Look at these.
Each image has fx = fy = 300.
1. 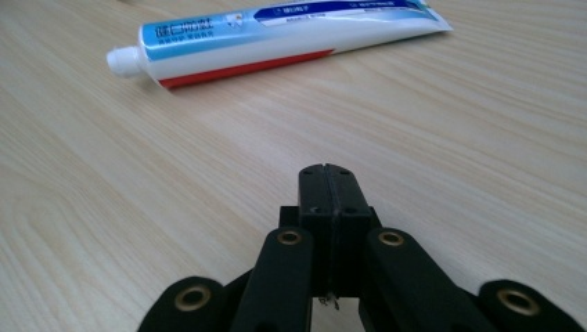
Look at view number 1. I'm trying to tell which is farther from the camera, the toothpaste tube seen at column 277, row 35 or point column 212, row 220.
the toothpaste tube seen at column 277, row 35
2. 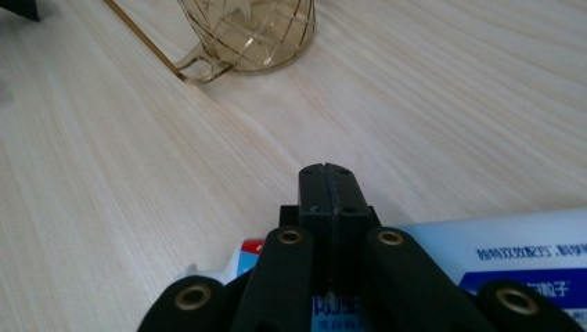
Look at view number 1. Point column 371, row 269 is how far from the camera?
66 mm
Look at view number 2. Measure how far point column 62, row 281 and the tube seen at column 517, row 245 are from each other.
190 mm
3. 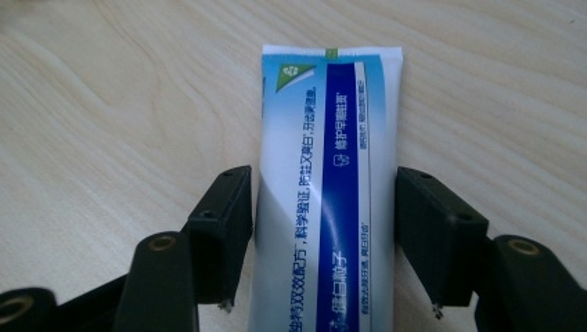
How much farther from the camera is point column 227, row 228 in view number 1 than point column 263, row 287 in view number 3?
49 mm
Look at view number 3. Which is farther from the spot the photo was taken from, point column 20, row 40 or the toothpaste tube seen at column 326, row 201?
point column 20, row 40
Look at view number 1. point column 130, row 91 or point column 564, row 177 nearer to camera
point column 564, row 177
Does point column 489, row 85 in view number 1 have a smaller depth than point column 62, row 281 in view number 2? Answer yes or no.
no
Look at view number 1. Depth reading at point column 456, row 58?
182 mm
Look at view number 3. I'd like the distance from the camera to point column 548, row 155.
115 mm
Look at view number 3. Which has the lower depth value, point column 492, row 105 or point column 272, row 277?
point column 272, row 277
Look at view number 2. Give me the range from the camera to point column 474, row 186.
132 mm
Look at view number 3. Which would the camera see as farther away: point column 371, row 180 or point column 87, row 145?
point column 87, row 145
